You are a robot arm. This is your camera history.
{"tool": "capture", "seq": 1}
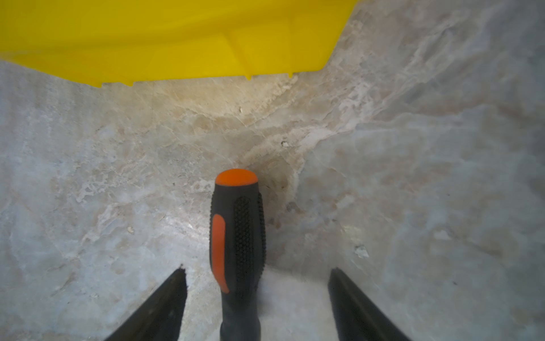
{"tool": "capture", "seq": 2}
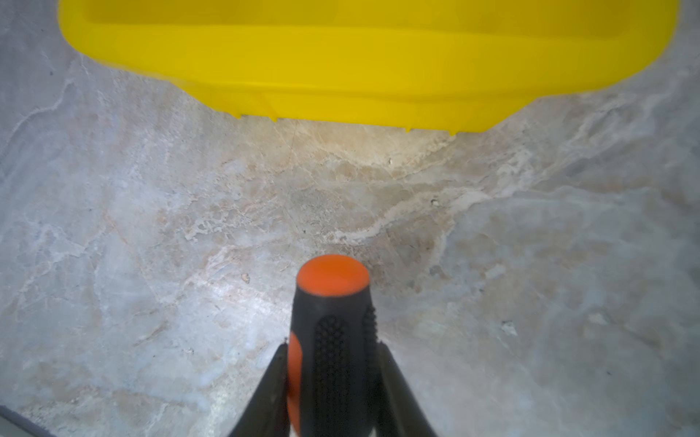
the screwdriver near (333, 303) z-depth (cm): 7
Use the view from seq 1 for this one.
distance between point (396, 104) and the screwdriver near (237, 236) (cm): 11
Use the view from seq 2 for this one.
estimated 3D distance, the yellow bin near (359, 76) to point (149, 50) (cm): 7
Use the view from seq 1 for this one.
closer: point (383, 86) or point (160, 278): point (383, 86)
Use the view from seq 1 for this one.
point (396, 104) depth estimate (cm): 10
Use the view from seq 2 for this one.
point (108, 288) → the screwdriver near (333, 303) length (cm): 19
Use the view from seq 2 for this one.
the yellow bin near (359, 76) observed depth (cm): 7
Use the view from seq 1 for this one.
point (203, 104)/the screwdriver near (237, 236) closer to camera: screwdriver near (237, 236)
